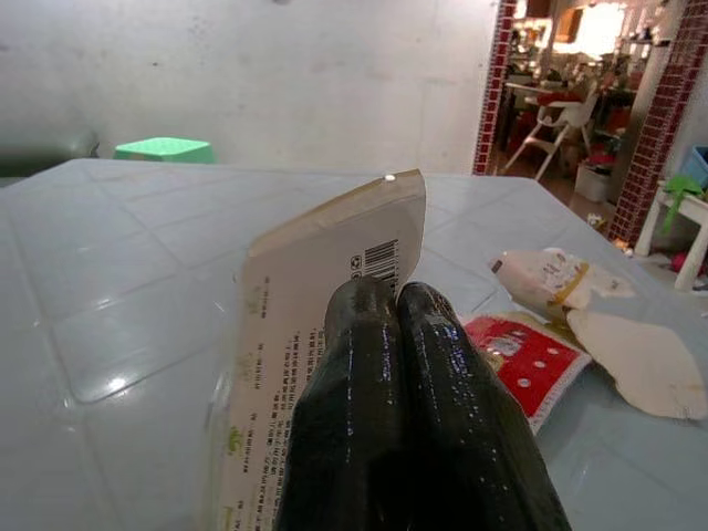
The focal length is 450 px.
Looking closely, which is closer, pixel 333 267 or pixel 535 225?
pixel 333 267

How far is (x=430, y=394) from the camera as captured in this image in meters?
0.064

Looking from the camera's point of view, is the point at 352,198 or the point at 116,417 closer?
the point at 352,198

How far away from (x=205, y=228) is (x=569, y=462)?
1.378 feet

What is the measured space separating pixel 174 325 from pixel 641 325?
1.188ft

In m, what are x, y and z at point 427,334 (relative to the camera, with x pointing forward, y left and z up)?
(0.074, -0.012, -0.012)

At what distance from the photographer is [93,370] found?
0.926 ft

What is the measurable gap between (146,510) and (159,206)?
0.442 metres

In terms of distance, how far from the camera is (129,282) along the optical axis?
38.8 centimetres

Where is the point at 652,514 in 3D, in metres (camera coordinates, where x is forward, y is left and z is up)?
(0.206, -0.136, -0.115)

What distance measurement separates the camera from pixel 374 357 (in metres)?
0.068

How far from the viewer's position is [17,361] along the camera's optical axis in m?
0.287

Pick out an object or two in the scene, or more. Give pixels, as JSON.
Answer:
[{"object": "cream packet", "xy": [318, 319]}]

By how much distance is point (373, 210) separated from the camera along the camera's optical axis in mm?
120

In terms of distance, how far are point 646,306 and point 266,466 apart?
378mm

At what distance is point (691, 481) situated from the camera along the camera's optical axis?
224 millimetres

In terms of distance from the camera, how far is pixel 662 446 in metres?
0.244

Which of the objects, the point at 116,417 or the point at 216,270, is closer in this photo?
the point at 116,417
